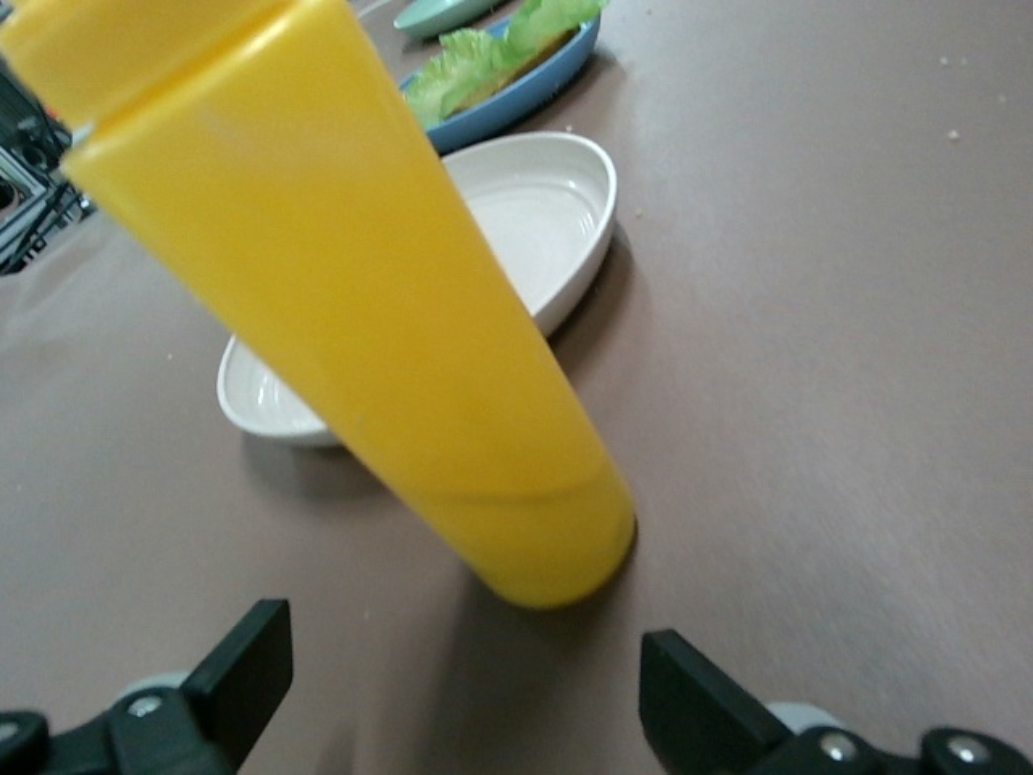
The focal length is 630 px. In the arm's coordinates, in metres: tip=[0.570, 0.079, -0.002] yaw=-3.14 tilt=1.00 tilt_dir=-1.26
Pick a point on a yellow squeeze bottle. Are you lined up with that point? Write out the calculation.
Yellow squeeze bottle: pixel (255, 146)
Where the gripper would land if it went straight down: (482, 620)
Offset right in the picture ≈ 0.034 m (measured in the arm's xy plane; from this camera angle, the point appears left of the landing spot)
Offset up in the picture ≈ -0.002 m
Picture right, in the arm's axes = (cos(yaw), sin(yaw)) = (cos(-3.14), sin(-3.14)) = (-1.000, -0.002)
Picture up, in the arm's axes = (-sin(yaw), cos(yaw)) = (0.002, -1.000)
Move = offset right × picture right + offset up × picture up = 0.034 × (-1.000, -0.002) + (-0.002) × (0.002, -1.000) = (-0.034, 0.002) m
New position = tip + move = (0.570, 0.079) + (-0.034, 0.002) = (0.536, 0.081) m
Length of the move = √((-0.034)² + 0.002²) = 0.034 m
Lined up (within 0.02 m)? 0.034 ≥ 0.02, so no
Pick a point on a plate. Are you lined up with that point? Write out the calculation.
Plate: pixel (539, 189)
Where the gripper would land if it went straight down: (482, 620)
Offset right in the picture ≈ 0.029 m
Offset up in the picture ≈ 0.207 m
Picture right, in the arm's axes = (cos(yaw), sin(yaw)) = (cos(-3.14), sin(-3.14)) = (-1.000, -0.002)
Picture up, in the arm's axes = (-sin(yaw), cos(yaw)) = (0.002, -1.000)
Move = offset right × picture right + offset up × picture up = 0.029 × (-1.000, -0.002) + 0.207 × (0.002, -1.000) = (-0.029, -0.207) m
New position = tip + move = (0.570, 0.079) + (-0.029, -0.207) = (0.541, -0.128) m
Length of the move = √((-0.029)² + (-0.207)²) = 0.209 m
Lined up (within 0.02 m)? 0.209 ≥ 0.02, so no
